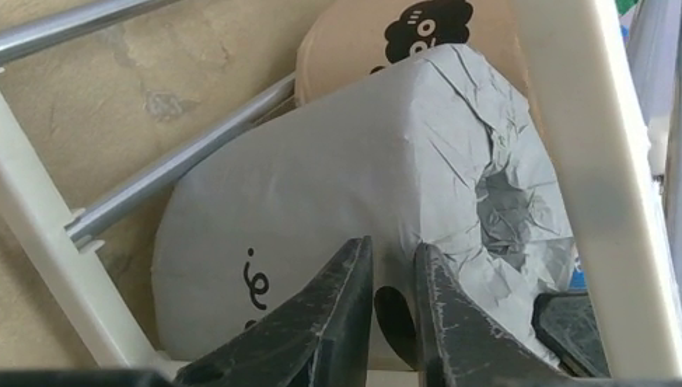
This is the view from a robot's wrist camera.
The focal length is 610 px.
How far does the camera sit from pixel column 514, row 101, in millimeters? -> Measured from the camera, pixel column 514, row 101 is 199 millimeters away.
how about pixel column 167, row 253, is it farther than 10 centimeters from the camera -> Yep
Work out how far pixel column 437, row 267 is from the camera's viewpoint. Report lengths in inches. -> Along the camera's viewing axis, pixel column 437, row 267 is 4.7 inches out.
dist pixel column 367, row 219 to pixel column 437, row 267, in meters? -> The 3D distance between pixel column 367, row 219 and pixel column 437, row 267 comes to 0.040 meters.
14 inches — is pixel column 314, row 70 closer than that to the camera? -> Yep
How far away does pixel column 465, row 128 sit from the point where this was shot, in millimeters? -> The camera is separated from pixel column 465, row 128 by 176 millimeters.
